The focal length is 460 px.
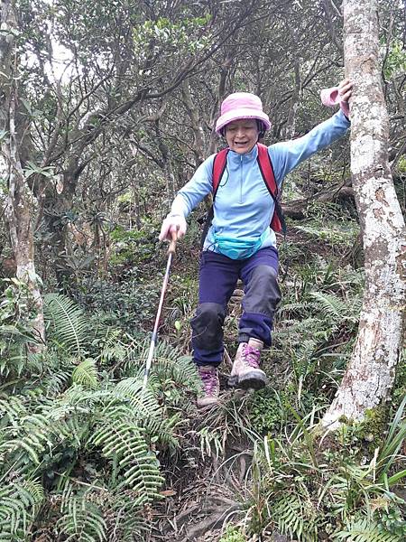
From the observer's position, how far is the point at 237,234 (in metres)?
3.70

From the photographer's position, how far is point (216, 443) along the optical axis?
3.25 metres

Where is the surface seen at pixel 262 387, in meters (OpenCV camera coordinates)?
(0.42, 0.82, 3.26)

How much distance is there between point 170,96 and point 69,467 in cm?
522

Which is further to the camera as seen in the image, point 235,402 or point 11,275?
point 11,275

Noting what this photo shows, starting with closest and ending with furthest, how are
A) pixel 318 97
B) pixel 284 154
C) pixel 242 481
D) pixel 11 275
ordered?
pixel 242 481 → pixel 284 154 → pixel 11 275 → pixel 318 97

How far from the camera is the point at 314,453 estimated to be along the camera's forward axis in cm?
267

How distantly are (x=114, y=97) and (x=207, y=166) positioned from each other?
1.90 metres

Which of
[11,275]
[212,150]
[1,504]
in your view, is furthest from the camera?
[212,150]

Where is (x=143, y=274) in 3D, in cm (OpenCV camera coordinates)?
(-79, 4, 605)

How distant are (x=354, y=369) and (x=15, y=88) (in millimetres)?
3439

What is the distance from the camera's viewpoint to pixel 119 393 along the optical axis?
3.09m

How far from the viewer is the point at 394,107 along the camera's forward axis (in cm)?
766

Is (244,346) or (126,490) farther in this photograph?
(244,346)

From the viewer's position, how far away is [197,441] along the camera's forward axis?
3371 millimetres

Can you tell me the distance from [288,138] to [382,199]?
4931 millimetres

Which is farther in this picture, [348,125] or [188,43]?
[188,43]

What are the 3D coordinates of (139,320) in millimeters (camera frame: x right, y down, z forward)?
(-648, 501, 4699)

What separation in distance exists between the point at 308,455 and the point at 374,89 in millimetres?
2326

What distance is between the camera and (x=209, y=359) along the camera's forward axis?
3.66 meters

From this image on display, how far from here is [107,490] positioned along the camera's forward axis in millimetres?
2730

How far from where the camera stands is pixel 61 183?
5324 mm

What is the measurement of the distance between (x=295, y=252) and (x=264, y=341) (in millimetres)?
2905
